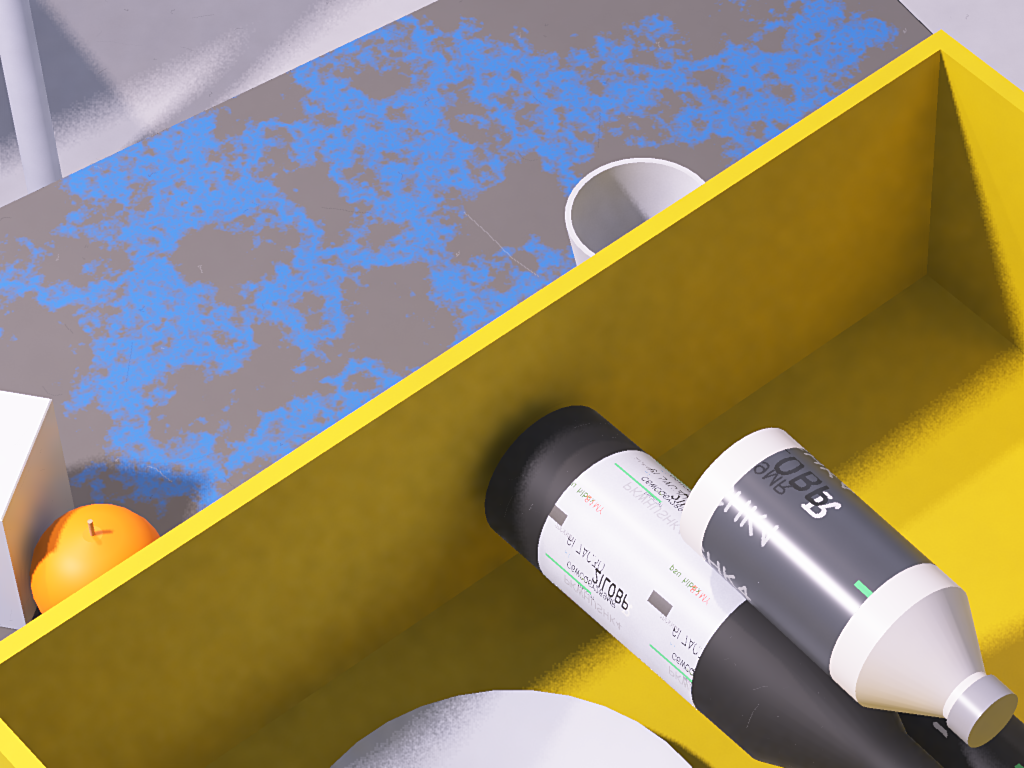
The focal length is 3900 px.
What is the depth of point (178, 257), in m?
2.08
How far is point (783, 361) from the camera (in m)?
2.00
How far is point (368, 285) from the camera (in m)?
2.06
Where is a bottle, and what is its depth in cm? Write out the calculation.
Pixel: (843, 585)
Endpoints: (711, 466), (1002, 728)
Apparent size = √((1002 − 711)² + (728 − 466)²) = 392 px
Physical size ≈ 17.3 cm
Depth = focal length × physical size / apparent size = 3900 × 17.3 / 392 = 172.1 cm
